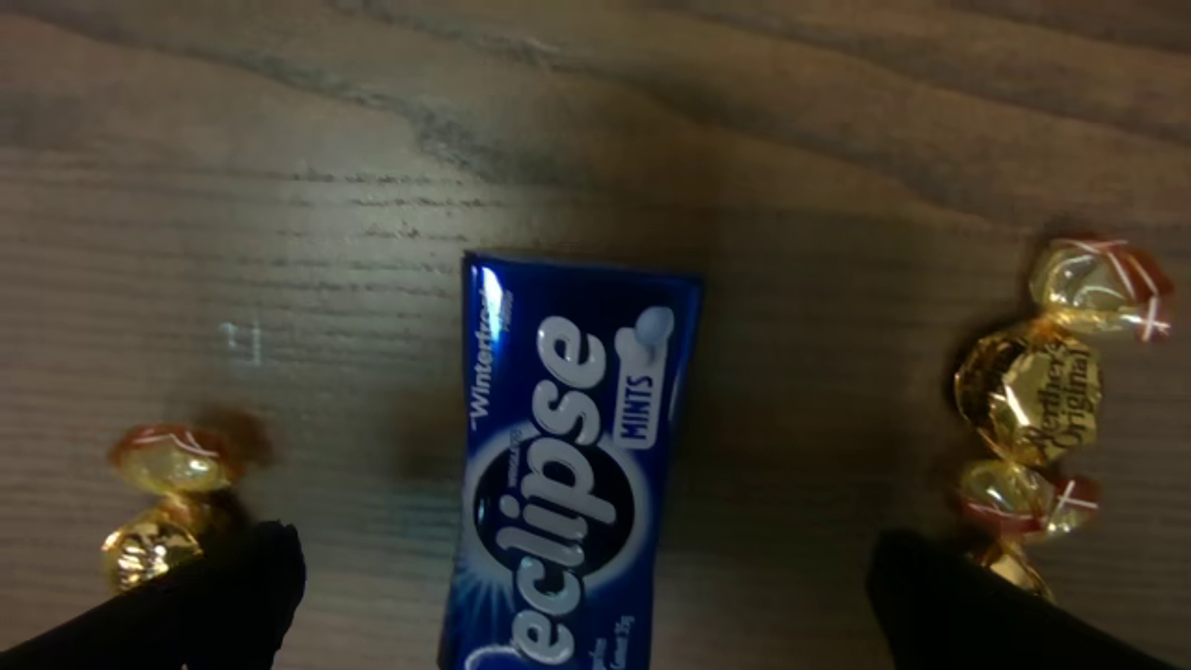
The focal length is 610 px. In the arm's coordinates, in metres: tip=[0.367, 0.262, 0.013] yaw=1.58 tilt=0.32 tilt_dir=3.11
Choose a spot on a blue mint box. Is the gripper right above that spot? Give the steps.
Blue mint box: pixel (566, 447)
Going straight down, the gripper lands at: (593, 527)
Offset right in the image ~ -0.005 m
Offset up in the image ~ 0.014 m
Image right, in the arm's axes = (cos(yaw), sin(yaw)) = (cos(1.58), sin(1.58)) = (-0.009, 1.000)
Image up, in the arm's axes = (-sin(yaw), cos(yaw)) = (-1.000, -0.009)
Move = offset right * image right + offset up * image up = -0.005 * (-0.009, 1.000) + 0.014 * (-1.000, -0.009) = (-0.014, -0.005) m
New position = tip + move = (0.367, 0.262) + (-0.014, -0.005) = (0.353, 0.257) m
Distance to move = sqrt((-0.014)**2 + (-0.005)**2) = 0.015 m
Lined up (within 0.02 m)? 0.015 < 0.02, so yes
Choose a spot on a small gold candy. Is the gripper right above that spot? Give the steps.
Small gold candy: pixel (149, 549)
Going straight down, the gripper lands at: (593, 527)
Offset right in the image ~ -0.084 m
Offset up in the image ~ -0.014 m
Image right, in the arm's axes = (cos(yaw), sin(yaw)) = (cos(1.58), sin(1.58)) = (-0.009, 1.000)
Image up, in the arm's axes = (-sin(yaw), cos(yaw)) = (-1.000, -0.009)
Move = offset right * image right + offset up * image up = -0.084 * (-0.009, 1.000) + (-0.014) * (-1.000, -0.009) = (0.015, -0.084) m
New position = tip + move = (0.367, 0.262) + (0.015, -0.084) = (0.382, 0.178) m
Distance to move = sqrt(0.015**2 + (-0.084)**2) = 0.085 m
Lined up (within 0.02 m)? 0.085 >= 0.02, so no
